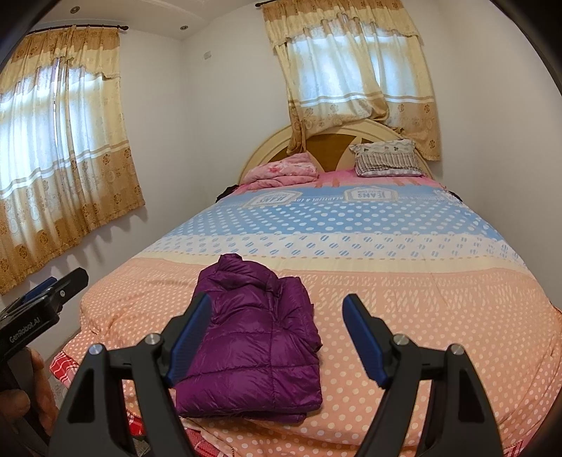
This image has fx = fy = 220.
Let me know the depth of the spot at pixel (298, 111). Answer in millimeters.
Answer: Looks like 1690 mm.
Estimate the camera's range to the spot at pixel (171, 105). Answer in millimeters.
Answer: Estimated at 1797 mm.
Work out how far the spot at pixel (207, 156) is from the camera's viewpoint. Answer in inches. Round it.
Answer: I'd say 91 in.
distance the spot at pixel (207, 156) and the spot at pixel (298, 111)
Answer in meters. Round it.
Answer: roughly 1.20 m
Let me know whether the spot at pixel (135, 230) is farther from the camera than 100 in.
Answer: No.
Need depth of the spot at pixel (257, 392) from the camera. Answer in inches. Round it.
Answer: It's 9 in away.
